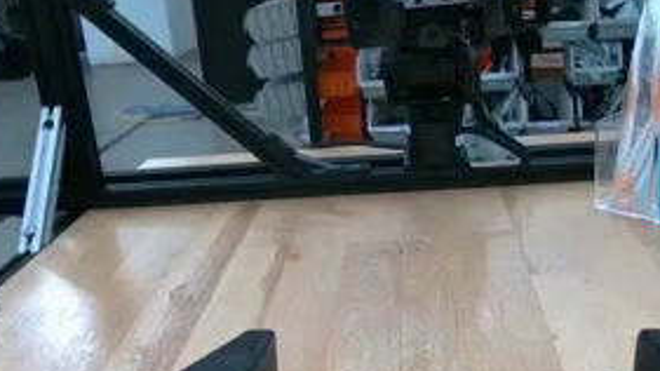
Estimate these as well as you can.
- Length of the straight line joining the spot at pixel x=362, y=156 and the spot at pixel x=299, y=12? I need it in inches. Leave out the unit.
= 72.3
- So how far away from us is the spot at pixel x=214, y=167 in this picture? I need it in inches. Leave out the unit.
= 31.5
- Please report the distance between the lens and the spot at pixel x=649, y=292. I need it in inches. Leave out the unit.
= 19.4
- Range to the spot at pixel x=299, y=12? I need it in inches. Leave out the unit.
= 100.3
